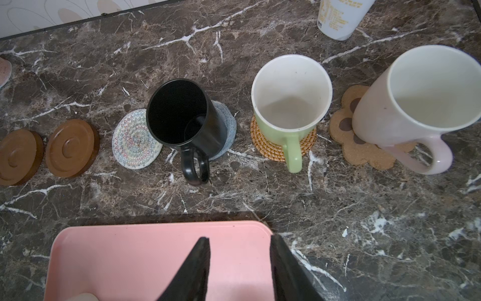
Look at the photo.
(1) What's the fingertip-to-target distance if the target is the white-pink cup at (416, 99) (centimetres)? Reply in plain English.
Solution: Distance is 26.4 cm.
(2) What's the fingertip-to-target distance if the target is the rattan coaster at (262, 146) (centimetres)? Reply in plain English.
Solution: Distance is 19.4 cm.
(3) What's the fingertip-to-target distance if the target is the paw coaster at (343, 125) (centimetres)? Reply in plain English.
Solution: Distance is 24.8 cm.
(4) What's the fingertip-to-target distance if the target is the blue-grey coaster at (229, 128) (centimetres)? Reply in plain English.
Solution: Distance is 21.4 cm.
